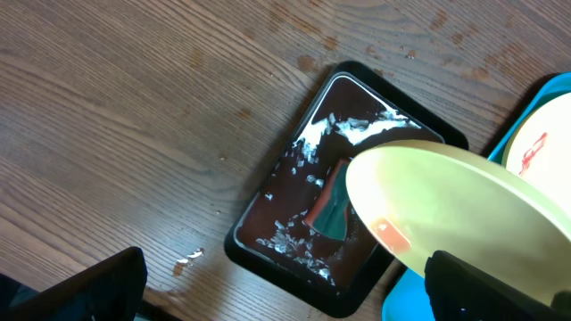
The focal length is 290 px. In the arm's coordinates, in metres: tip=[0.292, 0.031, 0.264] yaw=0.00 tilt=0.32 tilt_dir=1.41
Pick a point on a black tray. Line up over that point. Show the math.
Black tray: pixel (340, 306)
Where the gripper would land: (274, 158)
Gap right in the picture ≈ 0.088 m
Gap up in the picture ≈ -0.195 m
Picture right, in the arm's axes = (cos(yaw), sin(yaw)) = (cos(0.00), sin(0.00)) = (1.000, 0.000)
Picture up, in the arm's axes = (-sin(yaw), cos(yaw)) = (0.000, 1.000)
Move = gap right * picture right + gap up * picture up = 0.088 * (1.000, 0.000) + (-0.195) * (0.000, 1.000) = (0.088, -0.195) m
Target = tip + move = (0.292, 0.031) + (0.088, -0.195) = (0.380, -0.164) m
Length of the move = sqrt(0.088^2 + (-0.195)^2) = 0.214 m
Lined up already (within 0.02 m)? 0.214 >= 0.02, so no
